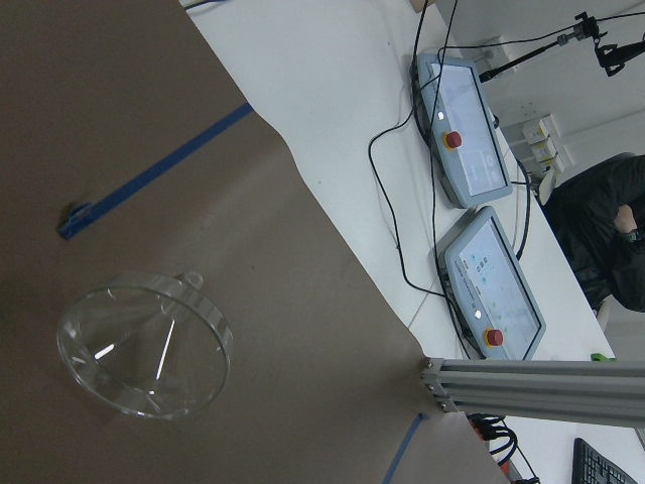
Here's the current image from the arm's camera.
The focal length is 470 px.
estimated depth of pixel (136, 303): 362 millimetres
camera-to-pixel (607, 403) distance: 431 millimetres
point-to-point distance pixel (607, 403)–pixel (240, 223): 379 millimetres
